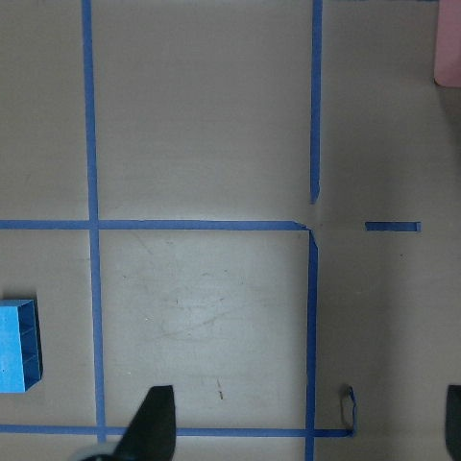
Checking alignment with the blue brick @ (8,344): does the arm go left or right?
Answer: Left
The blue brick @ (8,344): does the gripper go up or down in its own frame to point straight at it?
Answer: Down
